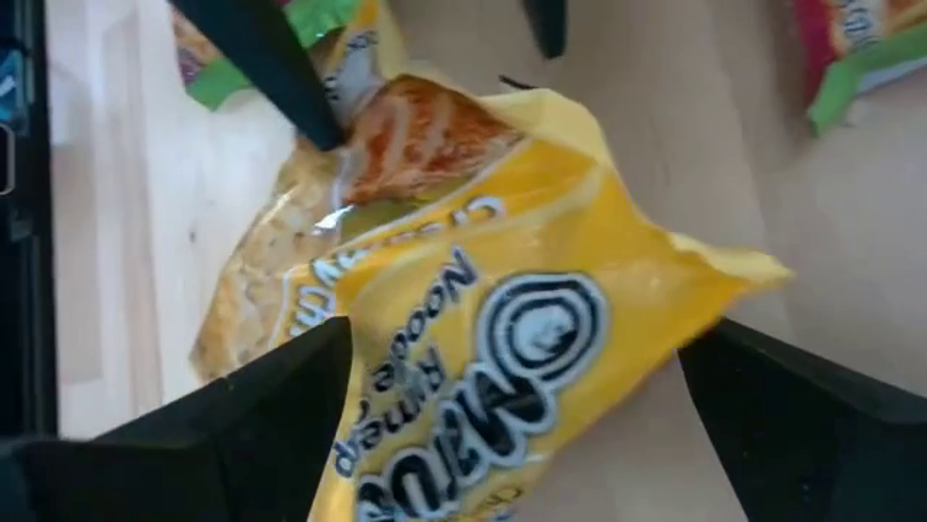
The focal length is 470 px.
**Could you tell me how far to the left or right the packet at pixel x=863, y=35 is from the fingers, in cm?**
Right by 6.0 cm.

